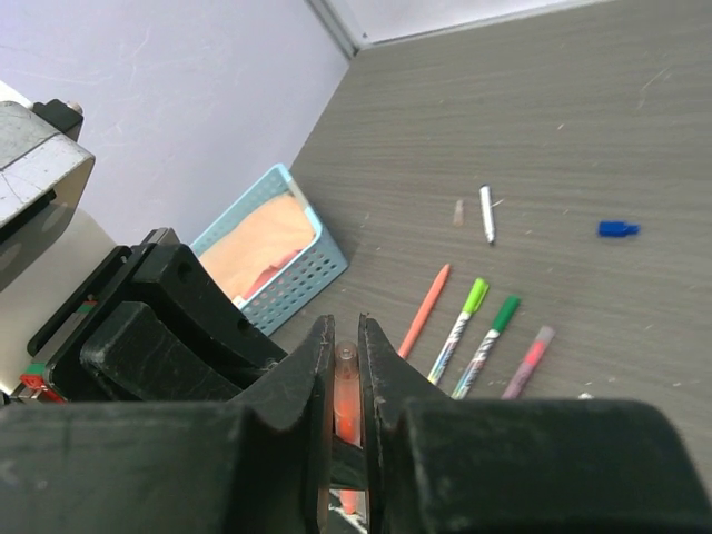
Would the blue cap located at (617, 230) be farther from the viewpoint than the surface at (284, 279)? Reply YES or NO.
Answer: NO.
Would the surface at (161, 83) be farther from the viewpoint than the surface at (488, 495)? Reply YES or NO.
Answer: YES.
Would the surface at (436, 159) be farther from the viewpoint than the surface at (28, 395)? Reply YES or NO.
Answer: YES.
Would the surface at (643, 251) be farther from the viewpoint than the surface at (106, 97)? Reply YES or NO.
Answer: NO.
